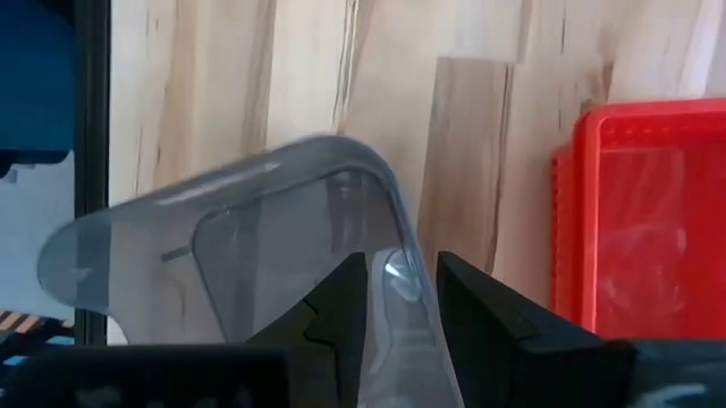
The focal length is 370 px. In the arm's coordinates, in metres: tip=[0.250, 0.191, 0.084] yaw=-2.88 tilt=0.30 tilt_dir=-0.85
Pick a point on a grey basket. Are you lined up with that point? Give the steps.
Grey basket: at (396, 272)
Spot straight below the gripper: (409, 224)
Offset right in the picture ≈ -0.007 m
Offset up in the picture ≈ -0.027 m
Picture right, in the arm's axes = (cos(yaw), sin(yaw)) = (cos(-2.88), sin(-2.88)) = (-0.966, -0.259)
Picture up, in the arm's axes = (-sin(yaw), cos(yaw)) = (0.259, -0.966)
Move = offset right × picture right + offset up × picture up = -0.007 × (-0.966, -0.259) + (-0.027) × (0.259, -0.966) = (0.000, 0.028) m
Target = tip + move = (0.250, 0.191) + (0.000, 0.028) = (0.250, 0.219) m
Length of the move = √(0.000² + 0.028²) = 0.028 m
Lined up (within 0.02 m)? 0.028 ≥ 0.02, so no
